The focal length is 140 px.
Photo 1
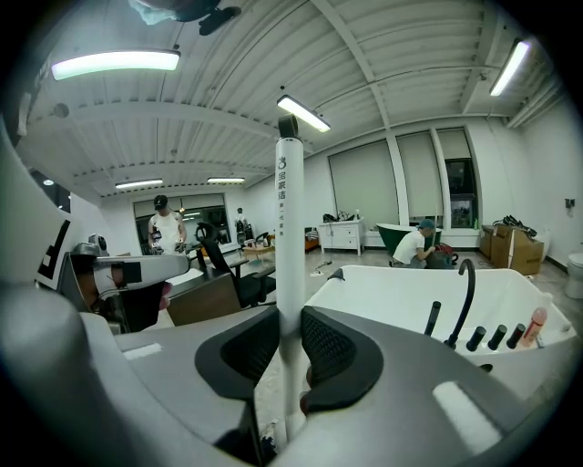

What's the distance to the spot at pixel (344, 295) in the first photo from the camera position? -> Around 0.948 m.
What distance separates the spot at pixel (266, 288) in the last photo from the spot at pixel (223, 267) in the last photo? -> Best guess: 0.431 m.
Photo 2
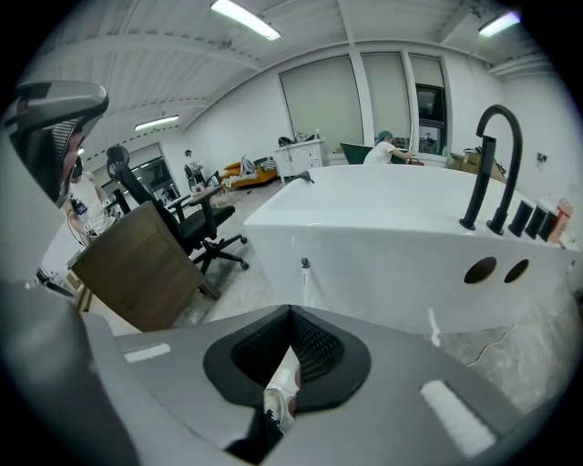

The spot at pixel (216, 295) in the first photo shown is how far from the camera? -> Roughly 0.788 m from the viewpoint.
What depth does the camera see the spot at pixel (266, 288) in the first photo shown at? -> Close to 1.189 m.
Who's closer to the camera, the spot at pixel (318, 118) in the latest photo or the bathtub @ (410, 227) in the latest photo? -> Pretty sure it's the bathtub @ (410, 227) in the latest photo.
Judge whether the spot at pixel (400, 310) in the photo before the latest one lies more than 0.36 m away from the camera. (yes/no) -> yes
